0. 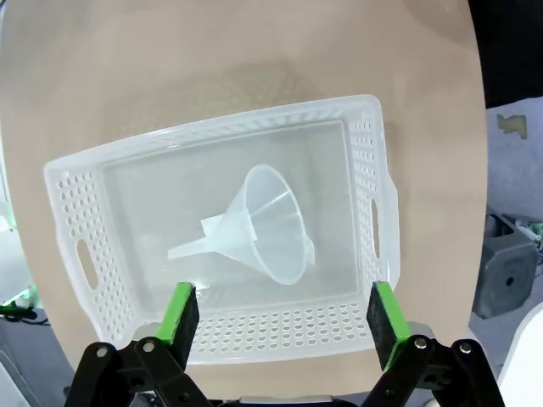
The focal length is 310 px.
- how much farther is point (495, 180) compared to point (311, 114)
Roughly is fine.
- 36 inches
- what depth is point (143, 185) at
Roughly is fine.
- 12 inches
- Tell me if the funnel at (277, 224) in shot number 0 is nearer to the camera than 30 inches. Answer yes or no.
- yes
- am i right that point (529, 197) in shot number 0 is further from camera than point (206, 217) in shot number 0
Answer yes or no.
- yes
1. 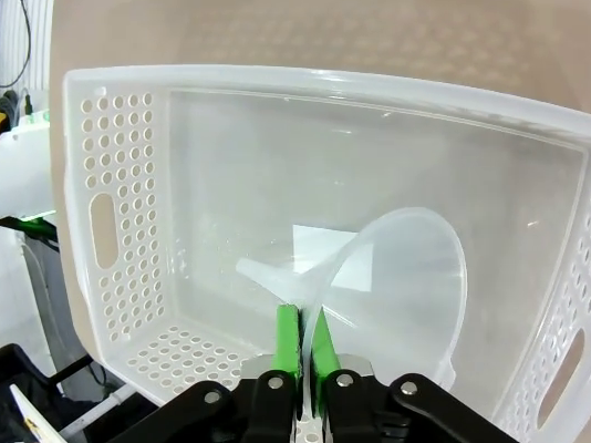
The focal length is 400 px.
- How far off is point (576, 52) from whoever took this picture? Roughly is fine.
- 6 inches
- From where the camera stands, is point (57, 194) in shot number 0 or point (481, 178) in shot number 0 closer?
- point (57, 194) in shot number 0
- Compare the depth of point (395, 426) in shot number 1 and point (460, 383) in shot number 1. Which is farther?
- point (460, 383) in shot number 1
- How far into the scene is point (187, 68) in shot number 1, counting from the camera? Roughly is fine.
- 6 inches
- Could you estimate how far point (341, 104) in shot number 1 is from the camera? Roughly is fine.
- 8 inches
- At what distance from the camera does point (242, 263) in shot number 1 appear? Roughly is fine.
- 11 inches
